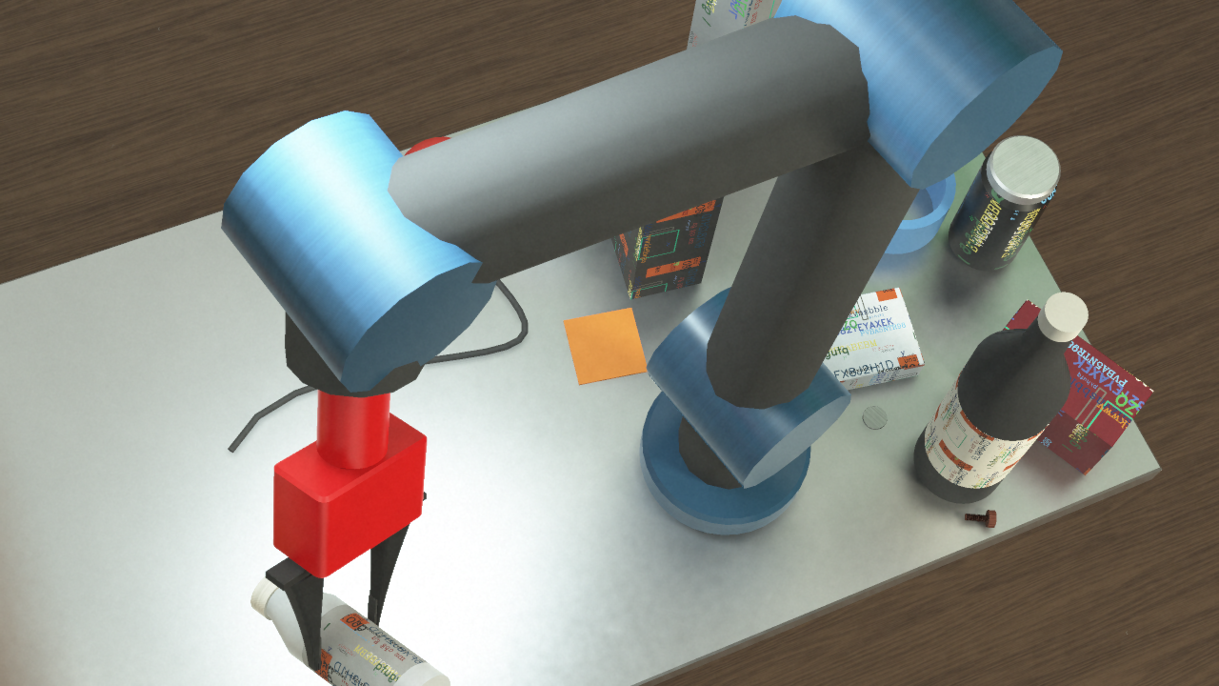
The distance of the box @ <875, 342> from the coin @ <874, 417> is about 0.06 meters.
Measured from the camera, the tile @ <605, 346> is 1.52 meters away.
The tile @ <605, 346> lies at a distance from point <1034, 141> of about 0.39 meters.
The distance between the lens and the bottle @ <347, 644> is 1.14 meters.
